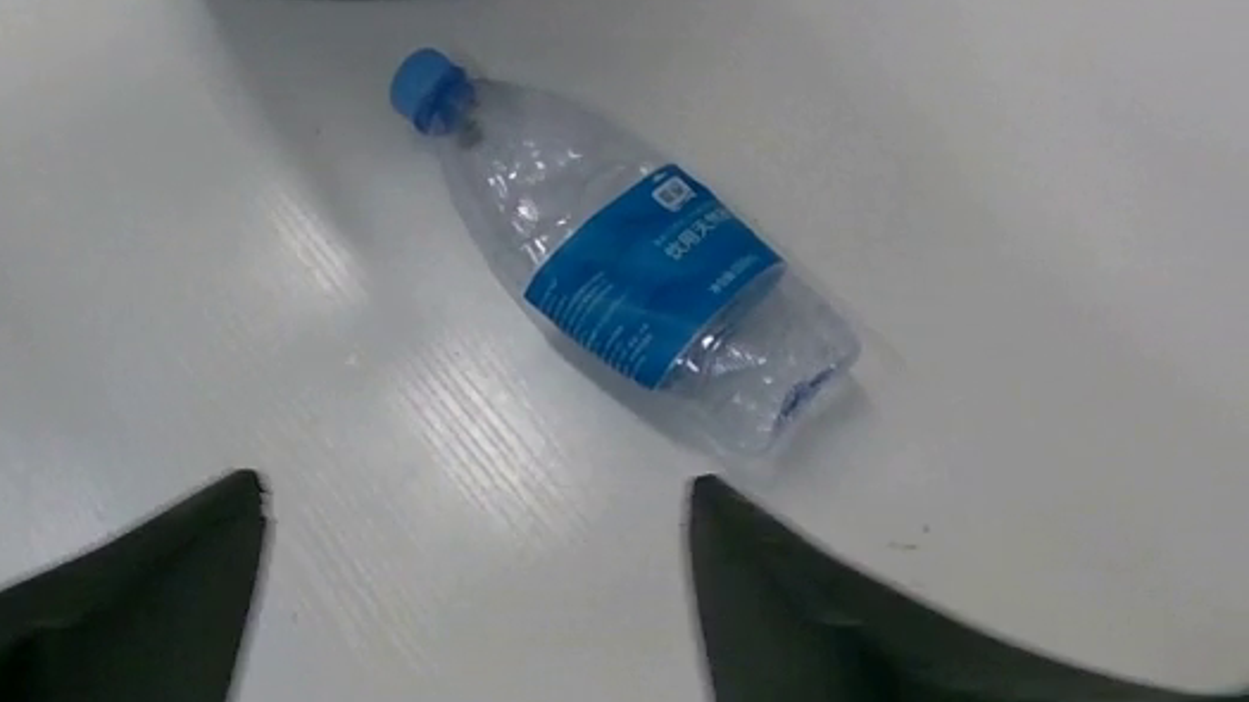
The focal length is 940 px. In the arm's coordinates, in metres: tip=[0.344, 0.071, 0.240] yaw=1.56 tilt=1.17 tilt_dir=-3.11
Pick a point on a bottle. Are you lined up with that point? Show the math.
Bottle: pixel (612, 243)
Going straight down, the gripper lands at: (549, 590)
Gap right in the picture ≈ 0.027 m
Gap up in the picture ≈ 0.124 m
Picture right, in the arm's axes = (cos(yaw), sin(yaw)) = (cos(1.56), sin(1.56)) = (0.011, 1.000)
Picture up, in the arm's axes = (-sin(yaw), cos(yaw)) = (-1.000, 0.011)
Move = gap right · picture right + gap up · picture up = 0.027 · (0.011, 1.000) + 0.124 · (-1.000, 0.011) = (-0.124, 0.028) m
Goal = tip + move = (0.344, 0.071) + (-0.124, 0.028) = (0.220, 0.099) m
Length of the move = √((-0.124)² + 0.028²) = 0.127 m
Lined up (within 0.02 m)? 0.127 ≥ 0.02, so no
